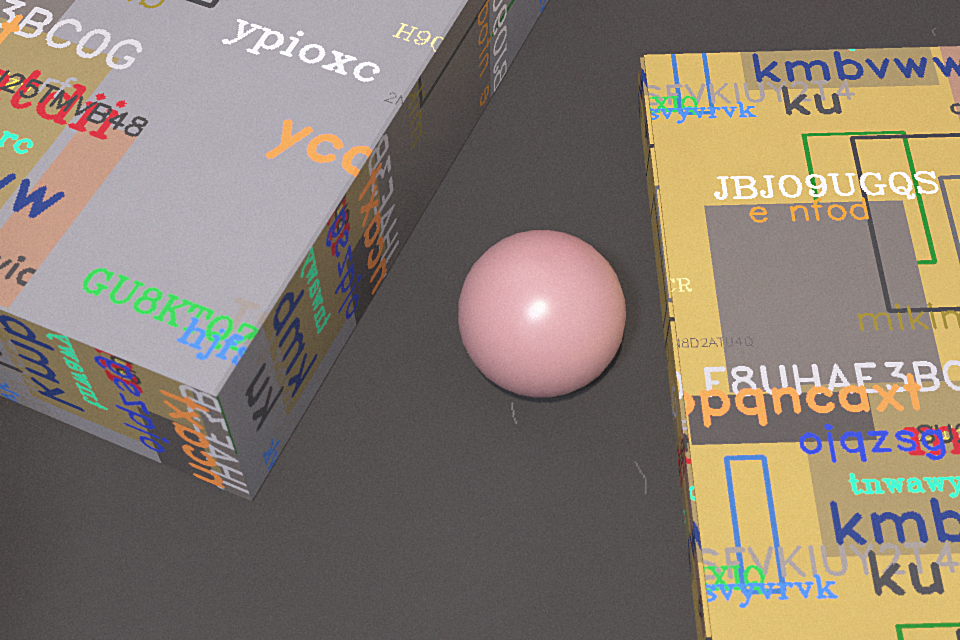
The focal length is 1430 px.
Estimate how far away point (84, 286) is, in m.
0.308
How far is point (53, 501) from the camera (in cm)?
33.6
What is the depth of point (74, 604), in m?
0.322
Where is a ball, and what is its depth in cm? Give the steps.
Location: (541, 313)
Edge pixels: (483, 373), (600, 255)
Span in pixels = √((600 - 483)² + (373 - 255)²) = 166 px
Actual span ≈ 3.8 cm
Distance from the camera = focal length · actual span / span in pixels = 1430 · 3.8 / 166 = 32.7 cm
